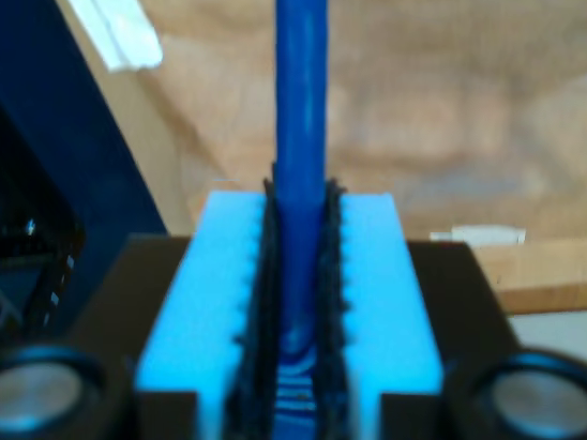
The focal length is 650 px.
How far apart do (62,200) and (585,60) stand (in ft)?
1.509

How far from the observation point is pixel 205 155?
0.508m

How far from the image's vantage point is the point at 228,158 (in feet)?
1.657

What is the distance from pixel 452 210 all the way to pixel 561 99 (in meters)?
0.119

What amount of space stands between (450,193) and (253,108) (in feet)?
0.541

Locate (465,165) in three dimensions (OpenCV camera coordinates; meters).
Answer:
(0.128, -0.041, 0.484)

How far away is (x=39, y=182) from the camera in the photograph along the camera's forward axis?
23.32 inches

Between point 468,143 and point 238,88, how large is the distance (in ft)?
0.564

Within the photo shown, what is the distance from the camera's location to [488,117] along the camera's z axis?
45.8cm

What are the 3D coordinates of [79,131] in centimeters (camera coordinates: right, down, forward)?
(-17.9, -7.5, 55.7)

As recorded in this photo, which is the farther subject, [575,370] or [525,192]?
[525,192]

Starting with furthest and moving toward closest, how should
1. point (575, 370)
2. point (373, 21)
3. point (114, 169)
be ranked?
point (114, 169)
point (373, 21)
point (575, 370)

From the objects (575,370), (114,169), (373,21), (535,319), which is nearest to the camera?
(575,370)

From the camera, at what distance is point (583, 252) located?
26.17 inches

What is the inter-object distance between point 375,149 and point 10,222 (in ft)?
1.136

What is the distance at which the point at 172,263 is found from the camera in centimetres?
9.0

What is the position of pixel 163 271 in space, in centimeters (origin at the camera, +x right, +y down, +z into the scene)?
(-1.7, 0.7, 8.8)

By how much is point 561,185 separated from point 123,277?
1.507ft

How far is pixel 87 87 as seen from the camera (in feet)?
1.705

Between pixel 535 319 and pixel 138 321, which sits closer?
pixel 138 321

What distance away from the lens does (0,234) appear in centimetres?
62.5

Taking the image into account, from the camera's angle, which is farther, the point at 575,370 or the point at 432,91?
the point at 432,91

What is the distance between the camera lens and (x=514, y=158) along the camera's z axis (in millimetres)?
475
